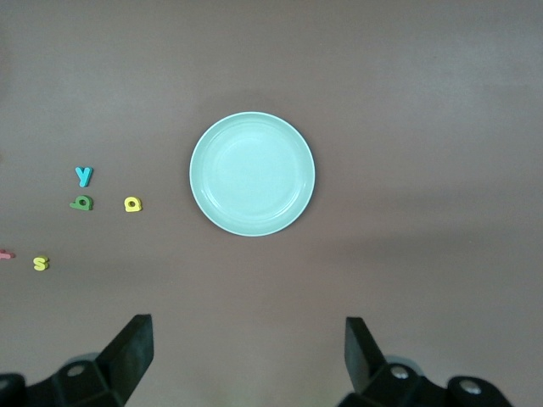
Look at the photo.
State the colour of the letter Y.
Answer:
The letter Y is blue.
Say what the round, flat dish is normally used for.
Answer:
It is normally used for serving or holding food.
What's the range from the camera to the green plate at [252, 174] in metres?
Answer:
~0.541 meters.
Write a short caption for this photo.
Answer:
A round plate and a few small colourful letters lie on a plain grey-brown surface.
Depth reading at the point at [15, 205] in metres?
Answer:
~0.552 meters.
For this photo, is the point at [443, 305] or the point at [424, 64] closer to the camera?
Answer:
The point at [424, 64].
What distance is the point at [452, 292] from the camera at in metres?
Answer:
~0.592 meters.
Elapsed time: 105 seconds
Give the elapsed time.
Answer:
105 seconds
